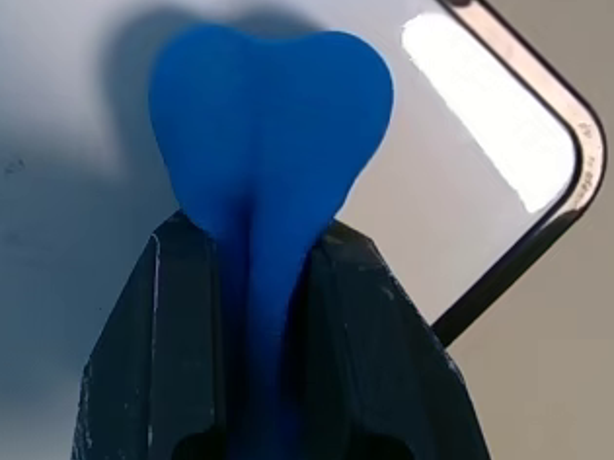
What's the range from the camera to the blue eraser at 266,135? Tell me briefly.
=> Its depth is about 4.1 inches.
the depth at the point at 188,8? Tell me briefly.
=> About 5.3 inches from the camera.
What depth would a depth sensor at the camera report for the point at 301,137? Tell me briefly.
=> 4.2 inches from the camera.
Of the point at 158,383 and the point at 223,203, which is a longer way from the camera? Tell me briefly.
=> The point at 223,203 is deeper.
